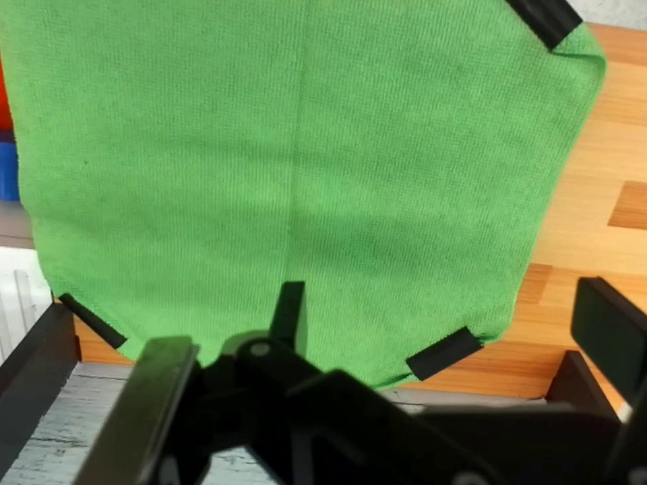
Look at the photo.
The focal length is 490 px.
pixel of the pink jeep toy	not in this picture
viewer distance to point [242, 139]	28 cm
depth reading for point [545, 105]	26 cm
